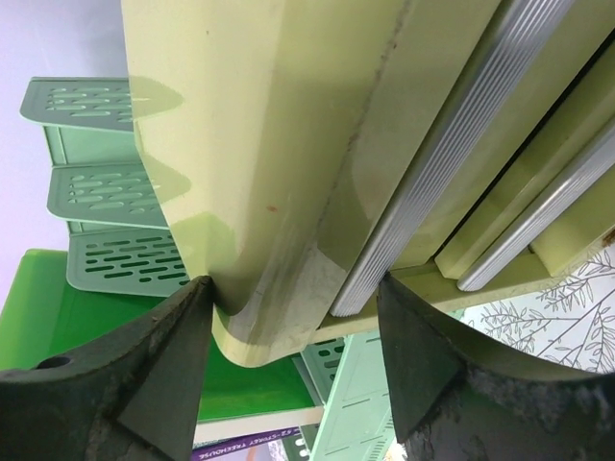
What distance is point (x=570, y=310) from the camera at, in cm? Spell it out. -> Twenty-two centimetres
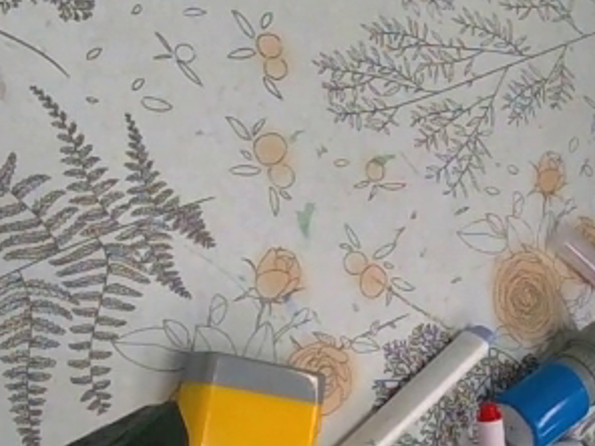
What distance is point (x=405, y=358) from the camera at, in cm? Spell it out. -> Thirty-three centimetres
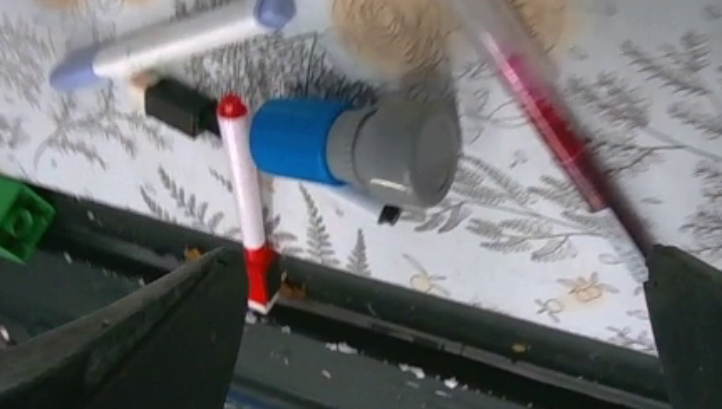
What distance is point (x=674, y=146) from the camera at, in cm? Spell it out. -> Twenty centimetres
